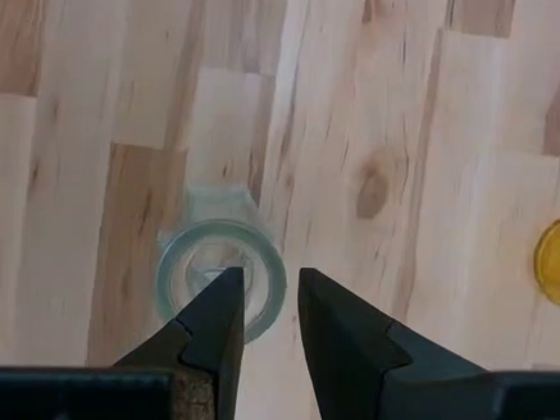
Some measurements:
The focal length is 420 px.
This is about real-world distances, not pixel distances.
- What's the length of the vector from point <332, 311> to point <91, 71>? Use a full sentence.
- A straight line from point <332, 311> to point <91, 71> would be 20.9 centimetres long.
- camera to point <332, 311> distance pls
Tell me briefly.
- Point <332, 311> lies at roughly 8.0 centimetres from the camera.
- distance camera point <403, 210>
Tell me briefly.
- The image puts point <403, 210> at a depth of 25.4 centimetres.
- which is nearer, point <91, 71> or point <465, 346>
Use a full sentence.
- Point <91, 71> and point <465, 346> differ in depth, and the closer of them is point <91, 71>.
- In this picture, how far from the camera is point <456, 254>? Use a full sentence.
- From the look of it, point <456, 254> is 26.0 centimetres from the camera.
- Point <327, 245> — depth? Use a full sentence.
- Seen from the camera, point <327, 245> lies at a depth of 24.9 centimetres.
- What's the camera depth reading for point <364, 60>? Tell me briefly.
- The scene depth at point <364, 60> is 24.6 centimetres.
